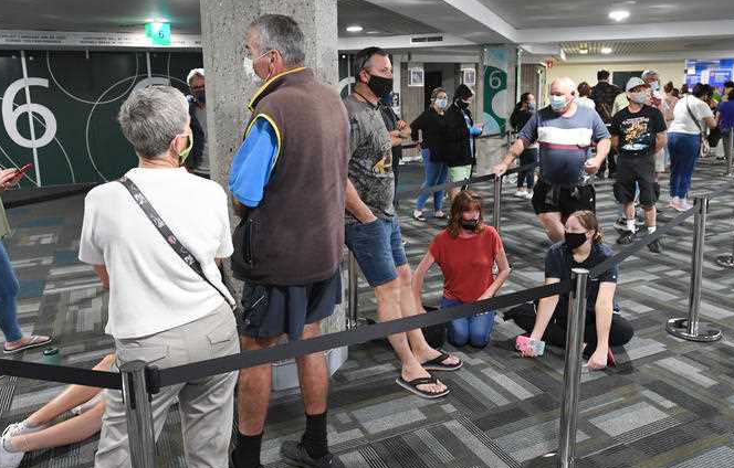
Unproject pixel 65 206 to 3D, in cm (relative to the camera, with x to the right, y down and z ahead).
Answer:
(-459, -41, 917)

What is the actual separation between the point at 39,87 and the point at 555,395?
1122 cm

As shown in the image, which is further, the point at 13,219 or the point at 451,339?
the point at 13,219

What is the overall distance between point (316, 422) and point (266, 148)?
3.61 ft

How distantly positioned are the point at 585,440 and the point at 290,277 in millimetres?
1568

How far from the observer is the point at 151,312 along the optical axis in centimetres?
157

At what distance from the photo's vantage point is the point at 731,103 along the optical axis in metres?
11.1

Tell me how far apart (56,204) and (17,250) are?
3256mm

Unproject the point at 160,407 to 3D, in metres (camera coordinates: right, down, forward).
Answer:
(-0.57, 0.48, 1.67)

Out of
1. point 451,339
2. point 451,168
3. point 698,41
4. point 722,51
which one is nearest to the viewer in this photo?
point 451,339

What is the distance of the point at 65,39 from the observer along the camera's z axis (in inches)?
406

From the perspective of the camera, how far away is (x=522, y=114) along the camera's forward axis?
946 centimetres

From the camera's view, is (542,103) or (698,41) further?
(542,103)

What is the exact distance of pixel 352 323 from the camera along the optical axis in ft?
13.0

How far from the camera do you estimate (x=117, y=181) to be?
1.54 meters

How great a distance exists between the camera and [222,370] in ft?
5.19

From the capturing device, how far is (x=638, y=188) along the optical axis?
22.0ft

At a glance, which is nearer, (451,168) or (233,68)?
(233,68)

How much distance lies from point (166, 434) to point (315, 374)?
2.94 feet

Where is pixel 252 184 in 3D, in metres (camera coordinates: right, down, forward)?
(-0.36, -0.16, 1.92)

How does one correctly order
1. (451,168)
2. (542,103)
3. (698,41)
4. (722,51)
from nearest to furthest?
(451,168) < (698,41) < (722,51) < (542,103)

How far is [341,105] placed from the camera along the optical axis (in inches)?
84.9

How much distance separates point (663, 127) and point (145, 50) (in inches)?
371
